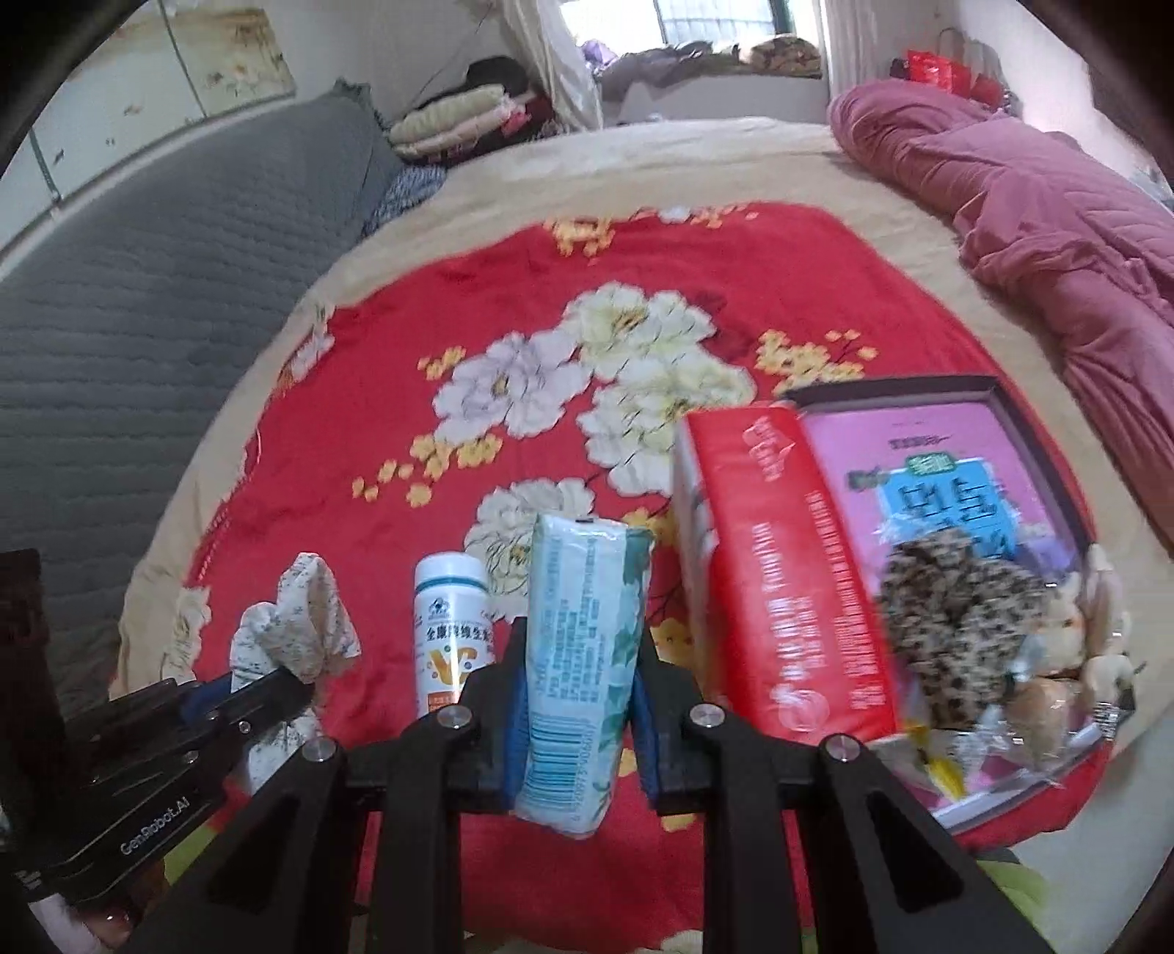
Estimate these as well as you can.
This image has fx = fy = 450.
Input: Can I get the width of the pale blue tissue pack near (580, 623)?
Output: 23 millimetres.
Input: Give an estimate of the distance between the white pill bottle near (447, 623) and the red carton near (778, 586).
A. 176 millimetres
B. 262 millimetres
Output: A. 176 millimetres
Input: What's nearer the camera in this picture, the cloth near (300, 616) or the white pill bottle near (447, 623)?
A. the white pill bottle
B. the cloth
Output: B. the cloth
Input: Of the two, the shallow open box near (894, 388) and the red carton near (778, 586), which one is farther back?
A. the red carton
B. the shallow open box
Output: B. the shallow open box
